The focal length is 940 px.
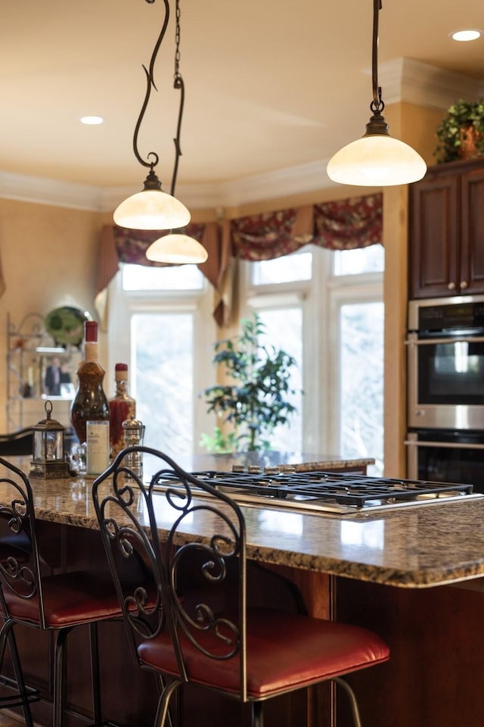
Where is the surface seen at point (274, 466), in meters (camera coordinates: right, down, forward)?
(0.12, 0.38, 3.46)

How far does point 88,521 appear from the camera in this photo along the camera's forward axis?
7.42 feet

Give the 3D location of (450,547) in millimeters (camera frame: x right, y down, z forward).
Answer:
(398, 351, 1807)

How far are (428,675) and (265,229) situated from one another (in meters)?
5.29

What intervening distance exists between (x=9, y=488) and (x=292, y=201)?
14.5ft

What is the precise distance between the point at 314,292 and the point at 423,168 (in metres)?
4.38

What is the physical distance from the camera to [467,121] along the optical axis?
4664mm

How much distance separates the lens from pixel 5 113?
543 centimetres

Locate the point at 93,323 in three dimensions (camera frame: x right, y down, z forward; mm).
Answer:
(-511, -137, 3248)

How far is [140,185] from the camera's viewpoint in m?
7.38

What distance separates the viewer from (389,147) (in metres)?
2.45

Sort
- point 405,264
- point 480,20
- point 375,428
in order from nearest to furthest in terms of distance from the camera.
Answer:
point 480,20 → point 405,264 → point 375,428

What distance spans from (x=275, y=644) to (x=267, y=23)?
3003 millimetres

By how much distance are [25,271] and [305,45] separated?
343cm

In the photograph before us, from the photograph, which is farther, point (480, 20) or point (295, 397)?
point (295, 397)

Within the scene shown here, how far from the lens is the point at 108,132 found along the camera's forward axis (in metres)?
5.81

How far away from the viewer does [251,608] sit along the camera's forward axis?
2.13m

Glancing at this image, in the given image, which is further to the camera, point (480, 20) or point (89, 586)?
point (480, 20)

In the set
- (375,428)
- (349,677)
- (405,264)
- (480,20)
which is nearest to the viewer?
(349,677)

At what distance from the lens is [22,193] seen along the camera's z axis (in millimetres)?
7062

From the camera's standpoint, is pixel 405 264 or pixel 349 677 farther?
pixel 405 264

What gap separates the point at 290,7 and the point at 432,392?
1977 millimetres

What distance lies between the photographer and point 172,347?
7.65 metres
